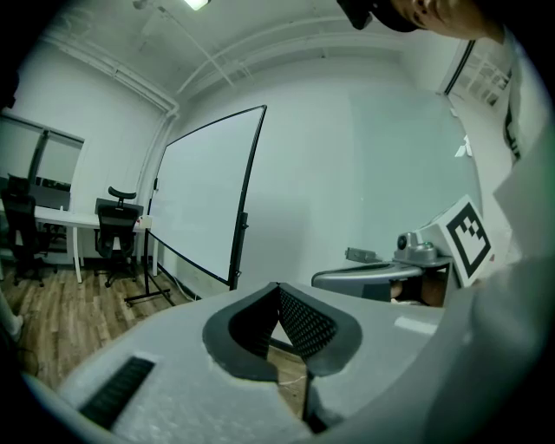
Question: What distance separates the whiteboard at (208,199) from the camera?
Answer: About 62.0 centimeters.

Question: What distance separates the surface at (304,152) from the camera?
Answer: About 101.5 centimeters.

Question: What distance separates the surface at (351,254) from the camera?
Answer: About 72.9 centimeters.

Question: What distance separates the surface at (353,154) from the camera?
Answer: About 87.6 centimeters.

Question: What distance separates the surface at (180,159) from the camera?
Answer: About 80.3 centimeters.

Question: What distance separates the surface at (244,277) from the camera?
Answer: About 109.4 centimeters.

